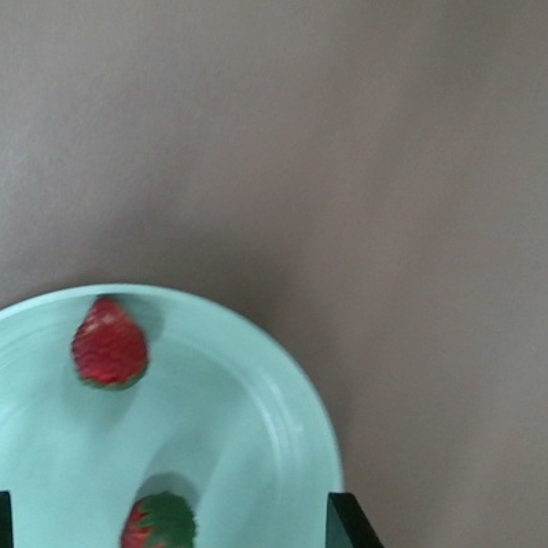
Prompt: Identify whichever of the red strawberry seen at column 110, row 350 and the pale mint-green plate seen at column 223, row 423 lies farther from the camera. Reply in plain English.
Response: As for the red strawberry seen at column 110, row 350 and the pale mint-green plate seen at column 223, row 423, the farther away is the pale mint-green plate.

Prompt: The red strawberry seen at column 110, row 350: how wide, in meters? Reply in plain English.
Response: A gripper closing on the red strawberry seen at column 110, row 350 needs an opening of about 0.030m.

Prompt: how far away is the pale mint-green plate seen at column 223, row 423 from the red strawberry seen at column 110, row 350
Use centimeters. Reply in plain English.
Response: Taking depth into account, the red strawberry seen at column 110, row 350 and the pale mint-green plate seen at column 223, row 423 are 6.9cm apart.

